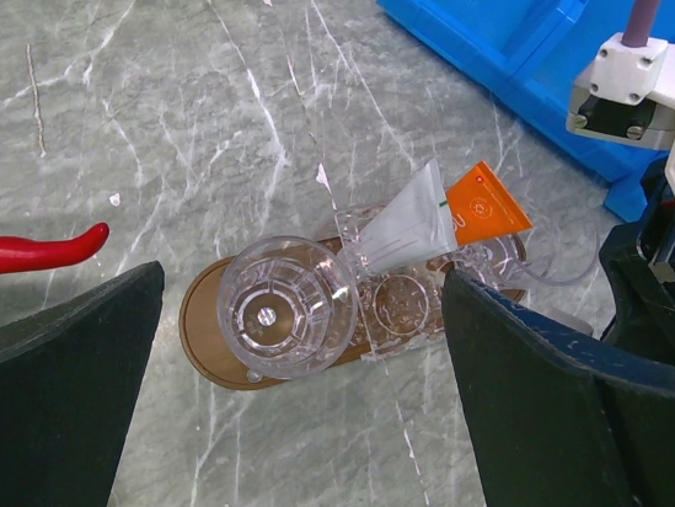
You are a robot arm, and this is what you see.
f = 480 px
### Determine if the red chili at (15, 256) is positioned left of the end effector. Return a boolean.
True

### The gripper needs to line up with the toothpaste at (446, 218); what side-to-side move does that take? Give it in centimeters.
6.8 centimeters to the right.

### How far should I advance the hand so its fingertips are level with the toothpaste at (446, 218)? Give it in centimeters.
About 7.3 centimeters.

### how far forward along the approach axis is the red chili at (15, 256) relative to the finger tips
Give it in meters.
About 0.061 meters.

